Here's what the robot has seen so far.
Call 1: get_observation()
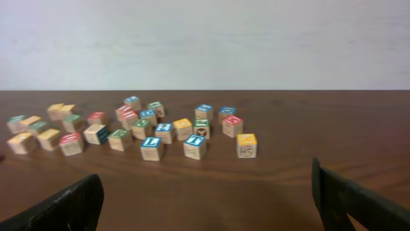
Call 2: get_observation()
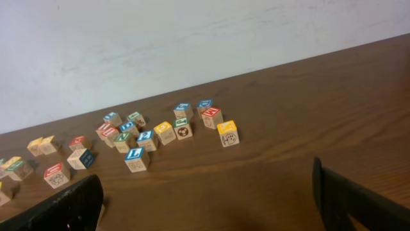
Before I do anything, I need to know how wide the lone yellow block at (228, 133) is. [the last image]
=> My estimate is 3.0 centimeters.
